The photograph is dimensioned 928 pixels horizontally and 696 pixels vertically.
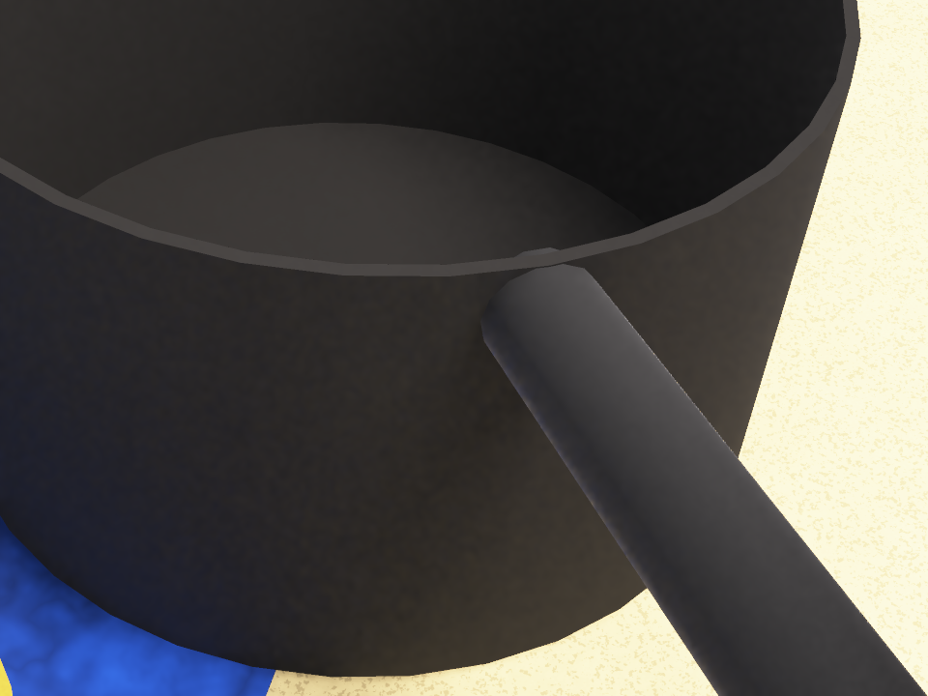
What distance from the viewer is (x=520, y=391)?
0.292 m

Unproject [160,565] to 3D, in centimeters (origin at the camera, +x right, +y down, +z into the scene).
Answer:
(-6.1, 4.4, 35.9)

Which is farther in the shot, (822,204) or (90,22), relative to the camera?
(822,204)

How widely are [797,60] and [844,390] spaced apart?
94 millimetres

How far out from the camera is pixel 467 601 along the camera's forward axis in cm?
36.1

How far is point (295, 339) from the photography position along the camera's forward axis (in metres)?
0.304

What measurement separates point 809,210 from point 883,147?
7.04 inches

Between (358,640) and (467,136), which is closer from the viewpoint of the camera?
(358,640)

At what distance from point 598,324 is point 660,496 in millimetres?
42

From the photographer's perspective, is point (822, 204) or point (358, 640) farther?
point (822, 204)

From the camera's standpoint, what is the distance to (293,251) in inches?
18.35

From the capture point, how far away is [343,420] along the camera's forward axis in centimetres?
31.7

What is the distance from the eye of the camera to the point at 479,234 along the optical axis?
0.477m

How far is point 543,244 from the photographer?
476 millimetres

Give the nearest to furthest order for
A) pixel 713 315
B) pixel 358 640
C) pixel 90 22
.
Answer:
pixel 713 315, pixel 358 640, pixel 90 22

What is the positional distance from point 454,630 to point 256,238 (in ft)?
0.473

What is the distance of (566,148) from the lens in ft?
1.621

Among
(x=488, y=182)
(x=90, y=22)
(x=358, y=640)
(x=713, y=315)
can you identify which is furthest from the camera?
(x=488, y=182)

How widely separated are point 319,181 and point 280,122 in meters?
0.027

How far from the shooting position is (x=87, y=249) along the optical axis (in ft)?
0.999

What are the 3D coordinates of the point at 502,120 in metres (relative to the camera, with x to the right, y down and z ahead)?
(0.011, -0.064, 0.500)

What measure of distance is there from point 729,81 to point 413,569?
0.514 feet

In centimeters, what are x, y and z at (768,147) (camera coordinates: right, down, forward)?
(7.2, -4.7, 41.9)
